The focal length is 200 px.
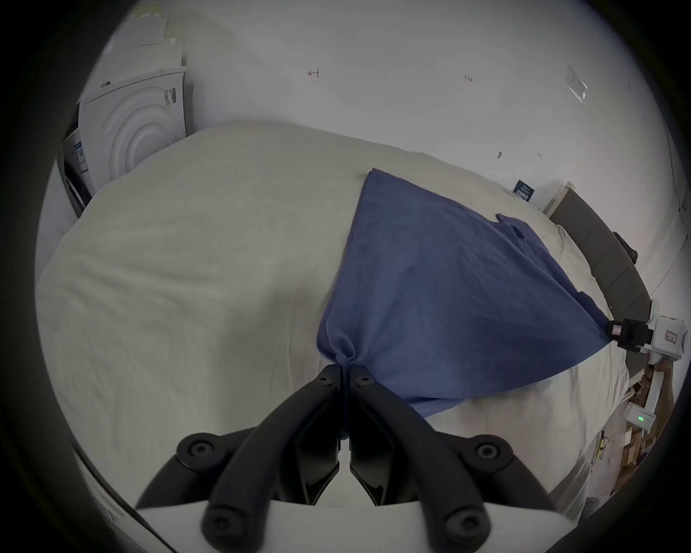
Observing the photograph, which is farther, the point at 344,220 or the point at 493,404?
the point at 344,220

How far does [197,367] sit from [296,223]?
220 millimetres

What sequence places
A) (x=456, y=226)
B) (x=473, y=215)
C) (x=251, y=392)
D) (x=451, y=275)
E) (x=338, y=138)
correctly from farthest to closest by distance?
(x=338, y=138), (x=473, y=215), (x=456, y=226), (x=451, y=275), (x=251, y=392)

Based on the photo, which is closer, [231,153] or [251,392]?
[251,392]

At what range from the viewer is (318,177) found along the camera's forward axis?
383 mm

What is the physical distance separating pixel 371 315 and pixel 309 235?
139 mm

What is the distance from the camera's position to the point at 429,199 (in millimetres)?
378

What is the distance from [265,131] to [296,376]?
2.558 ft

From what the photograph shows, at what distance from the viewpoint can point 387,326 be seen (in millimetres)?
199

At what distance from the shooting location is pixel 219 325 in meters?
0.17

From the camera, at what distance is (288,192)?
1.062ft

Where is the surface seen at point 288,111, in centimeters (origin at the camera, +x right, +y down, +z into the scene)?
(-26.2, -75.1, 70.4)

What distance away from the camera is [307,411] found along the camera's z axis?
0.215ft

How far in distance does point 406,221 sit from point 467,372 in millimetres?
236

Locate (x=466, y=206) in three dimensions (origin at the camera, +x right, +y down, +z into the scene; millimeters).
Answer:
(333, -196, 479)

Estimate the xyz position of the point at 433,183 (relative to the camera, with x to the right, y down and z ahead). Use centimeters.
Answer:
(25.6, -27.4, 52.2)

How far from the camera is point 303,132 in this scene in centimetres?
63.6

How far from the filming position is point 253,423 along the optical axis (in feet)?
0.43

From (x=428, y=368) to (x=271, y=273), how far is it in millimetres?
196

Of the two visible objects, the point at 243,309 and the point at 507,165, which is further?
the point at 507,165

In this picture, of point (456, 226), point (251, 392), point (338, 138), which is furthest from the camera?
point (338, 138)

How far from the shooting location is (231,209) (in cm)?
27.1
